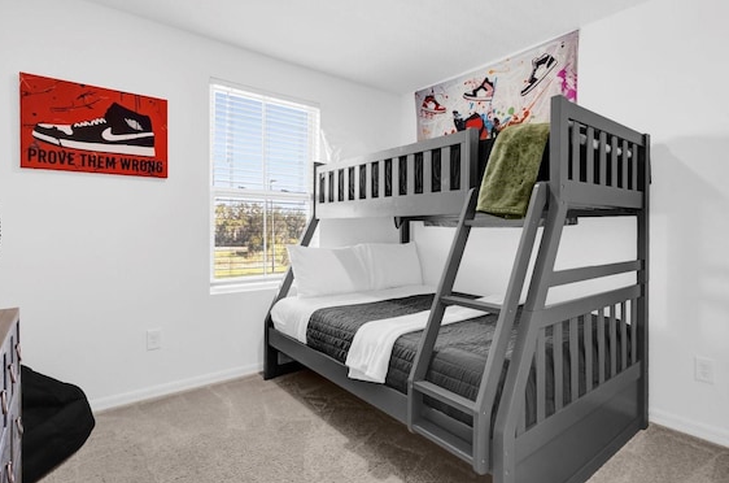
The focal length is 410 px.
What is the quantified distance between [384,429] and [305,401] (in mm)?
586

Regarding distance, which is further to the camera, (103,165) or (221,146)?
(221,146)

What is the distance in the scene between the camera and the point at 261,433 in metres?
2.19

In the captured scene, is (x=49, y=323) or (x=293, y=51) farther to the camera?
(x=293, y=51)

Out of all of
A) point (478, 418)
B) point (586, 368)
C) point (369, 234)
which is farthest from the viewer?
point (369, 234)

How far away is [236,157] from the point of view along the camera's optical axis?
3.05m

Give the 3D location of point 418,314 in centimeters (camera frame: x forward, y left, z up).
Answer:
(231, -30, -41)

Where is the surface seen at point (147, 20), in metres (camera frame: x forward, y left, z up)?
(2.60, 1.34, 1.37)

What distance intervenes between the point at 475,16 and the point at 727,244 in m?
1.86

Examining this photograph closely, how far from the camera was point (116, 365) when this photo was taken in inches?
99.9

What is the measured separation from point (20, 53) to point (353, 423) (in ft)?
8.70

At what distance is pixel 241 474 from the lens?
184 cm

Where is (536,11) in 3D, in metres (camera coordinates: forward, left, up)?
(2.41, -1.01, 1.35)

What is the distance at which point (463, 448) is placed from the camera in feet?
4.90

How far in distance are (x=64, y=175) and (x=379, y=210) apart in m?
1.79

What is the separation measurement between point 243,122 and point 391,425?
2291 mm

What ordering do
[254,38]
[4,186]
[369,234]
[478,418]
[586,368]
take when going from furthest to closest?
[369,234]
[254,38]
[4,186]
[586,368]
[478,418]

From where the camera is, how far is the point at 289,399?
2609mm

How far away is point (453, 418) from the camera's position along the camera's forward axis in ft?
5.21

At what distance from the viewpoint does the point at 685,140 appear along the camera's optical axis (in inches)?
85.7

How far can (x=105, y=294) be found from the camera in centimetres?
250

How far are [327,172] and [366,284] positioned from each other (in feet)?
2.92

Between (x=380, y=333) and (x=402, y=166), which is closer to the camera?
(x=380, y=333)
